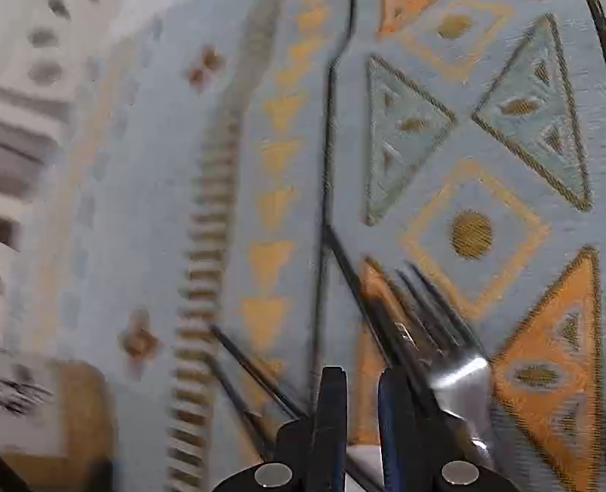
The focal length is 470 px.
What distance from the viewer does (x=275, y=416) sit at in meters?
0.19

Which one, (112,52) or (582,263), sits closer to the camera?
(582,263)

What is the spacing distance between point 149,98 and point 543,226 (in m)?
0.33

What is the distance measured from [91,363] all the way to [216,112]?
18.8 cm

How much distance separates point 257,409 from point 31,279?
0.32 m

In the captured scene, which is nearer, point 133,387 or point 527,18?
point 527,18

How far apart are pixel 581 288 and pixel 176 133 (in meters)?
0.27

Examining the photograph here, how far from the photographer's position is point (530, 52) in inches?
6.52

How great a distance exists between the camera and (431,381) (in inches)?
6.20

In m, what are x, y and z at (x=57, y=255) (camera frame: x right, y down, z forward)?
(-0.219, 0.006, 0.373)

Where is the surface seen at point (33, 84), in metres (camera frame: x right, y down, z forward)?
(-0.390, -0.231, 0.559)

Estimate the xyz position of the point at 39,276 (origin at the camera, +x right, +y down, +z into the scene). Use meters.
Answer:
(-0.250, 0.026, 0.390)

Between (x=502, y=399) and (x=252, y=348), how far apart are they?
115 millimetres

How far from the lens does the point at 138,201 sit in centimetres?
31.0

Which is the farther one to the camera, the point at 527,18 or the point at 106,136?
the point at 106,136

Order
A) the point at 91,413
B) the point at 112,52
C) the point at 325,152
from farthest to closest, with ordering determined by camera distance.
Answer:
the point at 112,52 → the point at 91,413 → the point at 325,152

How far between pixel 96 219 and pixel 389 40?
0.838ft

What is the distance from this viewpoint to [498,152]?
166 millimetres

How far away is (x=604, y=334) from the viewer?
125 millimetres

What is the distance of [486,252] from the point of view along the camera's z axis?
0.16 metres

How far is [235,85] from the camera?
0.945 feet

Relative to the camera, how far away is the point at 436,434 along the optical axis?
9.0cm

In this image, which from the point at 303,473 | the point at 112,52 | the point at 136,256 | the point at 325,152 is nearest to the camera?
the point at 303,473
